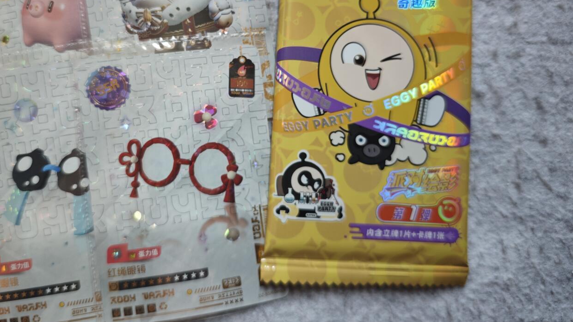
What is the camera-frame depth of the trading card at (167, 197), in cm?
14.6
